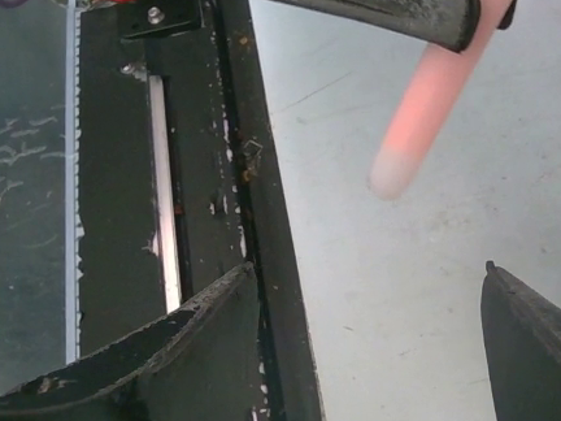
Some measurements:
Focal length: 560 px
From where this photo was taken, how far away is the spot at pixel (291, 298)? [centimetres] Answer in a sentence. Seen from the camera, the spot at pixel (291, 298) lies at a depth of 38.9 centimeters.
Find the depth of the spot at pixel (199, 395). [centimetres] Answer in a sentence. The photo places the spot at pixel (199, 395) at a depth of 10.0 centimeters.
what is distance of the spot at pixel (269, 351) to the camera
[centimetres] Answer in a sentence. The spot at pixel (269, 351) appears at a camera distance of 37.5 centimeters.
Pick the nearer of the spot at pixel (149, 66) and the spot at pixel (520, 234). Answer in a sentence. Out of the spot at pixel (149, 66) and the spot at pixel (520, 234), closest to the camera is the spot at pixel (520, 234).
depth of the spot at pixel (198, 278)
[centimetres] Answer in a sentence. From the lens, the spot at pixel (198, 278) is about 40.5 centimeters away.
Give me the direct distance from the spot at pixel (199, 395) to the spot at pixel (291, 298). [centimetres] Answer in a sentence. The spot at pixel (199, 395) and the spot at pixel (291, 298) sit about 29.1 centimeters from each other.
i need the depth for the spot at pixel (301, 114)
[centimetres] Answer in a sentence. The spot at pixel (301, 114) appears at a camera distance of 44.9 centimeters.
what's the real distance the spot at pixel (198, 278) to the spot at pixel (301, 114)
[centimetres] Answer in a sentence. The spot at pixel (198, 278) and the spot at pixel (301, 114) are 15.0 centimeters apart.
